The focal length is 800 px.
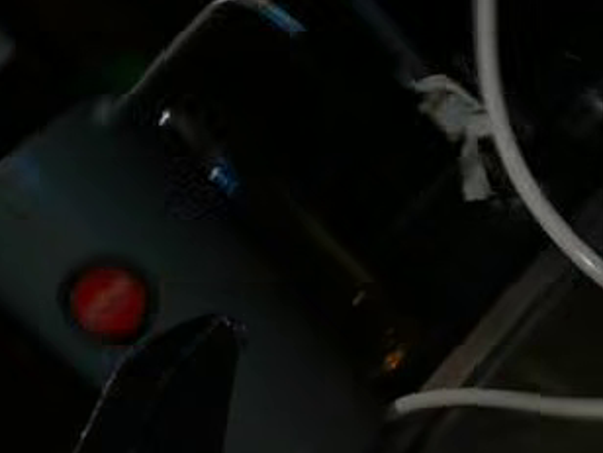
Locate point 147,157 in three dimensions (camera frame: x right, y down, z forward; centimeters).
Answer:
(-8.3, -3.7, 45.2)

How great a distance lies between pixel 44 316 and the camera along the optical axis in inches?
16.89

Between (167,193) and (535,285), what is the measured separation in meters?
0.24

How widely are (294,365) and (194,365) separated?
0.37m

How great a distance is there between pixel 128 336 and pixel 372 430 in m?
0.16

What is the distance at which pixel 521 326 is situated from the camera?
503mm

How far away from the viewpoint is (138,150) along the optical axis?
447 mm

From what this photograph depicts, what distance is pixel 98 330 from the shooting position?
0.42 meters

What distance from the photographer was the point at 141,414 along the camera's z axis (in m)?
0.08

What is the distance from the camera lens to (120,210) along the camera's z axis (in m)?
0.43

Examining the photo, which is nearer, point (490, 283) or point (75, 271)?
point (75, 271)

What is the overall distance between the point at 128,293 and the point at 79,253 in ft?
0.10

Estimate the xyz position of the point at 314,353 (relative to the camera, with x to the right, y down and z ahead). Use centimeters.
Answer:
(0.8, 7.6, 47.5)

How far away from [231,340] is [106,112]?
354 mm

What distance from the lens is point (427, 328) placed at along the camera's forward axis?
0.56 metres

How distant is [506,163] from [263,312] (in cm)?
16.6

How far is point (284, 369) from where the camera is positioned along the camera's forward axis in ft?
1.49

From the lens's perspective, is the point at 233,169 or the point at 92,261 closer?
the point at 92,261

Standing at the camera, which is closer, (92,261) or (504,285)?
(92,261)

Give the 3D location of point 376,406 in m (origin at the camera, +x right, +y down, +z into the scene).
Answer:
(0.046, 0.111, 0.486)

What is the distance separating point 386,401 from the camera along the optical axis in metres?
0.50
